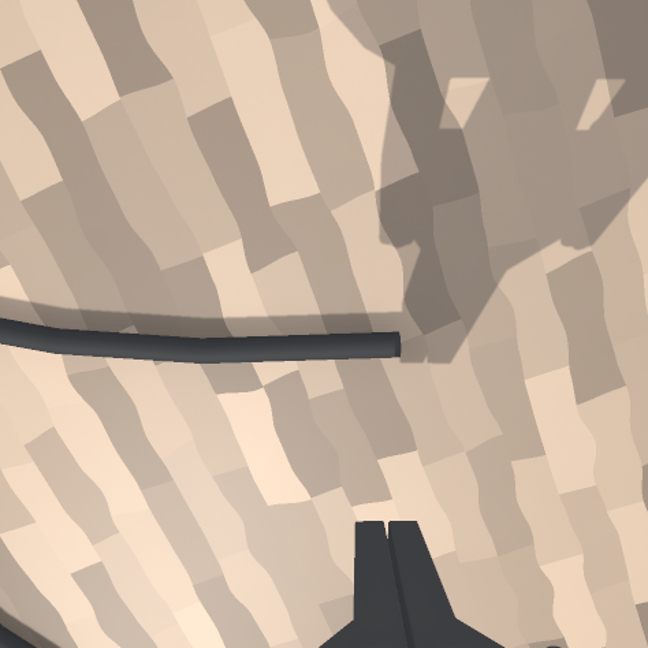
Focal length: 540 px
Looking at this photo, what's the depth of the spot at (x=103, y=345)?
5.3 in

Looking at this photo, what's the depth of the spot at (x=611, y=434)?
5.9 in

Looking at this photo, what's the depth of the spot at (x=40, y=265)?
5.3 in

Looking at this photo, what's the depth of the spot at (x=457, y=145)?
5.0 in

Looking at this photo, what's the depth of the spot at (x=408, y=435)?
5.9 in

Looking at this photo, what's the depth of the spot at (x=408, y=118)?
4.9 in

